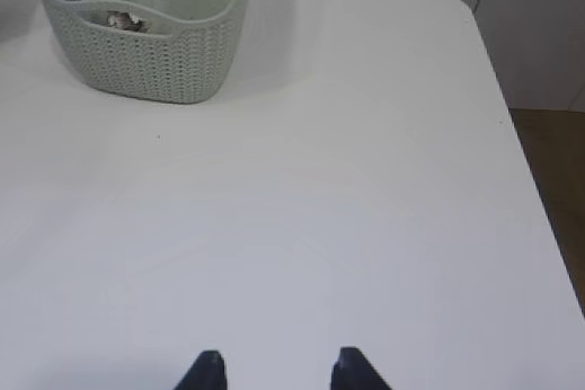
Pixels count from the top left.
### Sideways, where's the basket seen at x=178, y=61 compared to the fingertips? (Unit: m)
left by 0.069

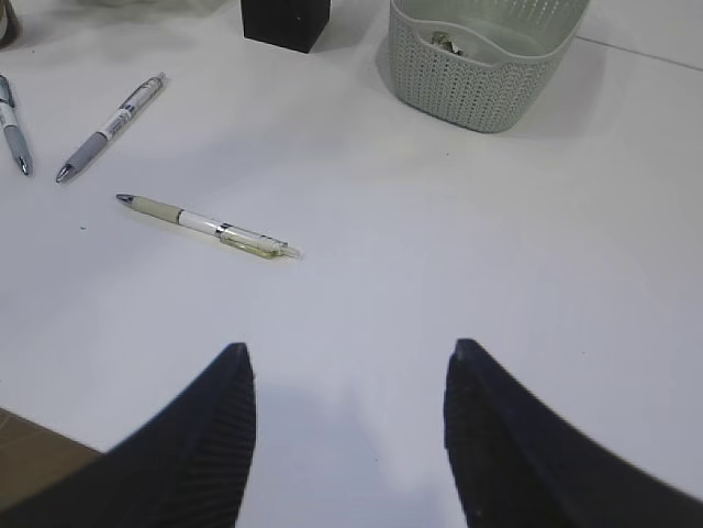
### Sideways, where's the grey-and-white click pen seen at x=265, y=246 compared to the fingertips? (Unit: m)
left by 0.057

